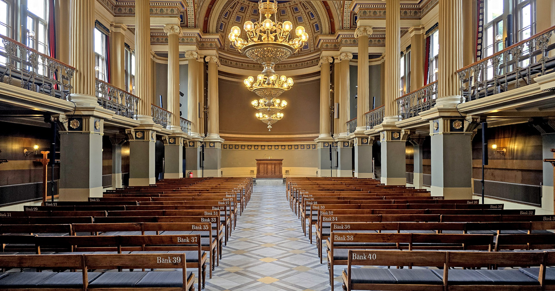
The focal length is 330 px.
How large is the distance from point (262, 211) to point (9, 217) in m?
7.23

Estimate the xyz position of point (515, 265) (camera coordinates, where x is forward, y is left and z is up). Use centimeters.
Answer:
(281, -205, -104)

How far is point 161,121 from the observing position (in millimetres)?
14070

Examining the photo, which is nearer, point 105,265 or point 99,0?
point 105,265

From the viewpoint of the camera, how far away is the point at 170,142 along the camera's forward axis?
50.0ft

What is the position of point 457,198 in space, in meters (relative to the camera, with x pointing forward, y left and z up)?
(7.90, -4.37, -1.28)

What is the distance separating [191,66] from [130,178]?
10.4 meters

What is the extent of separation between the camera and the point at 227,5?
916 inches

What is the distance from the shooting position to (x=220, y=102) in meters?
25.9

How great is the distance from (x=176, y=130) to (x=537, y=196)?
538 inches

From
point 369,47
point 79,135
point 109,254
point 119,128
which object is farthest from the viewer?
point 369,47

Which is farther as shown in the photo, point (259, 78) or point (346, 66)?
point (346, 66)

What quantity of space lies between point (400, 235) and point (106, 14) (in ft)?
54.1

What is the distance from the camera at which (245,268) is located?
4.92m

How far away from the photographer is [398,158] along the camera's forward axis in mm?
11656

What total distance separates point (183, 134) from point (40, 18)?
6949 millimetres

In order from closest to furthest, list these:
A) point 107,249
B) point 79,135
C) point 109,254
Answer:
point 109,254
point 107,249
point 79,135

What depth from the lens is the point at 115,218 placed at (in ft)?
15.8

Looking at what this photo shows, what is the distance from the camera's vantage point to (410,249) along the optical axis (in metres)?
3.67

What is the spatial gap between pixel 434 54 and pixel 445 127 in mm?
9467

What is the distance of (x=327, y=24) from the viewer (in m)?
22.3

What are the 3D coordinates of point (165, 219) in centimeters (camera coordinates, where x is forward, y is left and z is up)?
(477, 164, -108)

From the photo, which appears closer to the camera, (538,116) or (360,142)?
(538,116)
